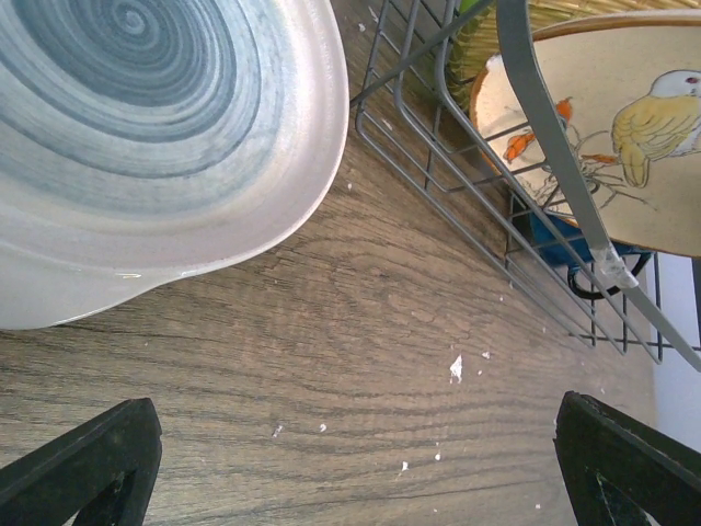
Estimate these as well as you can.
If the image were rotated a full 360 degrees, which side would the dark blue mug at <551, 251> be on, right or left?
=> right
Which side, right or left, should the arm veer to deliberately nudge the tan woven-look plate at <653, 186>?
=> right
